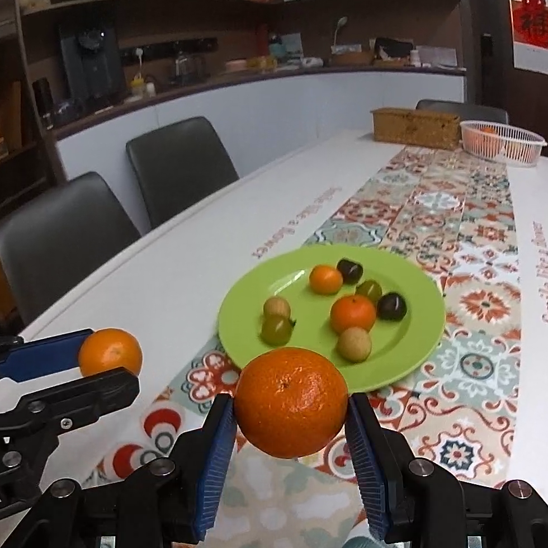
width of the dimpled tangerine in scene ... 1.5 in.
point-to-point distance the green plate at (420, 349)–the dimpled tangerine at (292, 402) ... 7.7 in.
